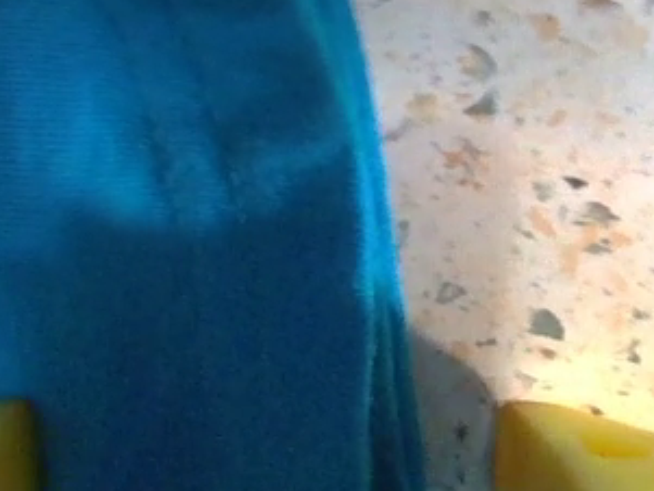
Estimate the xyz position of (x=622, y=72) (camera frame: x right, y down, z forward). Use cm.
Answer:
(2.7, -1.6, 7.8)

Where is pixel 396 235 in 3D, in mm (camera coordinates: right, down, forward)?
(7, -1, 89)

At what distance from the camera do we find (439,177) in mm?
85

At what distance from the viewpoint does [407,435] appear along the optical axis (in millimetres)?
95

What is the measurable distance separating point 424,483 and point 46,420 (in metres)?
0.04

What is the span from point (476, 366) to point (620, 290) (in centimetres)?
1.7

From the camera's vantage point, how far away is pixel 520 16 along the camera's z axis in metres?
0.08

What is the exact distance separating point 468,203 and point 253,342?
0.084ft

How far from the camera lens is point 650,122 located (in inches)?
3.12

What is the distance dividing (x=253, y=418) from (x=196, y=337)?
10 millimetres

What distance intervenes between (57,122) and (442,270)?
42 millimetres

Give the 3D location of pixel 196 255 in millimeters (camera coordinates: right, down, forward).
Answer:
(-13, 1, 84)

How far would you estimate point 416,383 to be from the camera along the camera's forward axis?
96mm

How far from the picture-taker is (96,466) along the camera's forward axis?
0.09 m

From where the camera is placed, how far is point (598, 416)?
0.09 metres

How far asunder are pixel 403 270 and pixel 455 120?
0.056ft

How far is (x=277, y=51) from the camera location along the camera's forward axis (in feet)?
0.25

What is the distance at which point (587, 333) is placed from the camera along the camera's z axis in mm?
89
